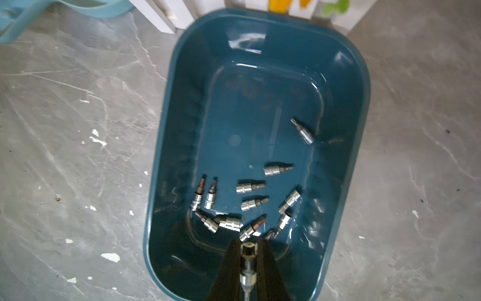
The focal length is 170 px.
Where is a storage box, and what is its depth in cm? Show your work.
Location: (162, 130)
Edge pixels: (156, 145), (351, 177)
Span in the image = sqrt((351 - 156)^2 + (177 - 145)^2) = 198 px
Real span: about 17.1 cm
Depth = focal length * real span / span in the image = 170 * 17.1 / 198 = 14.7 cm
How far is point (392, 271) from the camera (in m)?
0.212
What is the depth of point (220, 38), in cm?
16.5
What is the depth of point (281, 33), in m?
0.148
